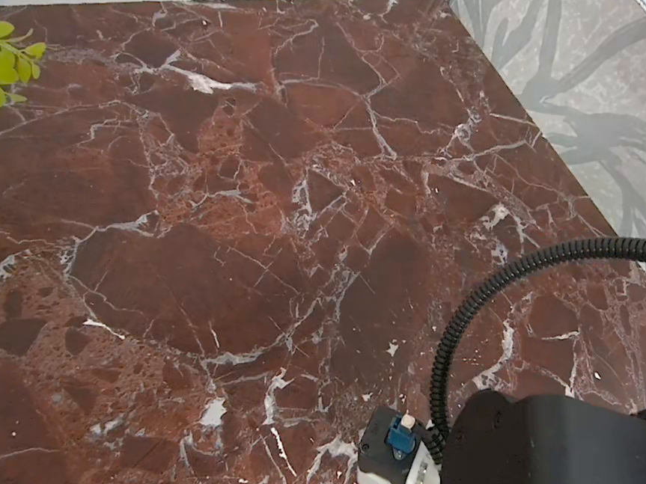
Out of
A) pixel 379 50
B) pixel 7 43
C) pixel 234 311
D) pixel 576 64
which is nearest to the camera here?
pixel 7 43

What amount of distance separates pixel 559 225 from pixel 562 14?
11.55 inches

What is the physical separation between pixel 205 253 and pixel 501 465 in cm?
29.2

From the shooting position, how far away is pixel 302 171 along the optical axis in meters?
0.493

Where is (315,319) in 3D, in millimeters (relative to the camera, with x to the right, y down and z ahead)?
(-4, 61, 417)

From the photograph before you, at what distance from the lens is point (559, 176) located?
0.653m

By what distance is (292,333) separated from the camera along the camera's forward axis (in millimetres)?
403

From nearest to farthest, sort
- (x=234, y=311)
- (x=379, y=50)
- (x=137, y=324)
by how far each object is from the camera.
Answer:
(x=137, y=324) → (x=234, y=311) → (x=379, y=50)

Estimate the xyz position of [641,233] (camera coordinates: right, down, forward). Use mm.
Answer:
(457, -11, 677)

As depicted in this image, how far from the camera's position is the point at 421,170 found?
55.8 centimetres

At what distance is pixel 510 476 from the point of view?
0.170 metres

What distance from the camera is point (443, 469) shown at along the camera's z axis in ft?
0.699

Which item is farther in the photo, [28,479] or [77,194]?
[77,194]

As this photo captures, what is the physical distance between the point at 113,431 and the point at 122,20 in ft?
1.170

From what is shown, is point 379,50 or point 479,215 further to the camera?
point 379,50

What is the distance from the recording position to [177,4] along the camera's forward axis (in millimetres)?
545

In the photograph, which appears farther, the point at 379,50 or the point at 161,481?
the point at 379,50

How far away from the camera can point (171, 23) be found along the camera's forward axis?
20.82 inches

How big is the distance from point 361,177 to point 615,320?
1.105 feet

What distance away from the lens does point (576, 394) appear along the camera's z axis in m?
0.475

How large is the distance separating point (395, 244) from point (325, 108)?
0.537 feet

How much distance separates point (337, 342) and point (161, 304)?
0.138 m

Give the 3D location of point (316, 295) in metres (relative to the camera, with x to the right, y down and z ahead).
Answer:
(-0.003, 0.043, 0.428)
